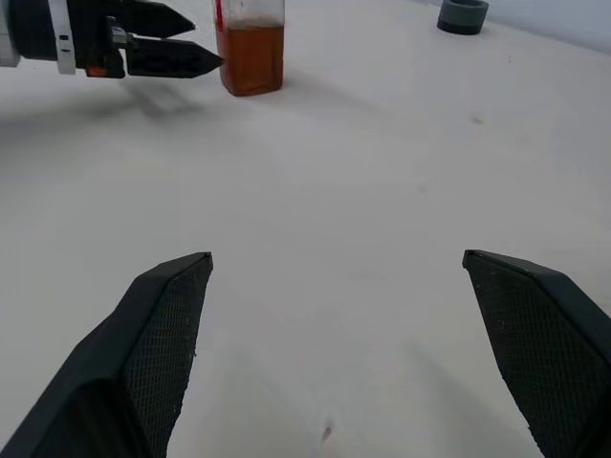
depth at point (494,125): 32 cm
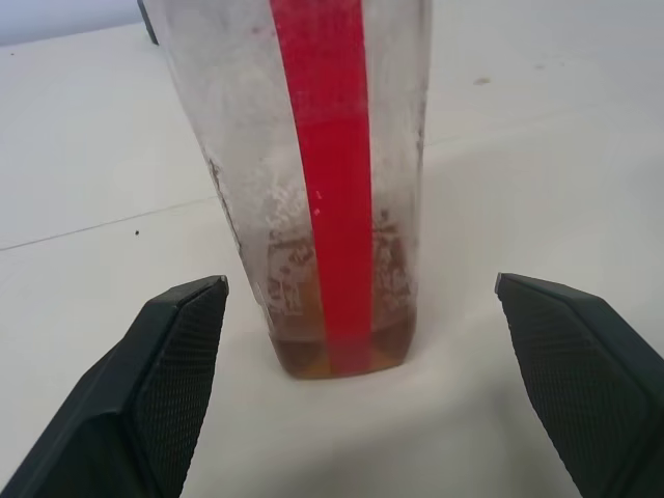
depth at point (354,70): 7 cm
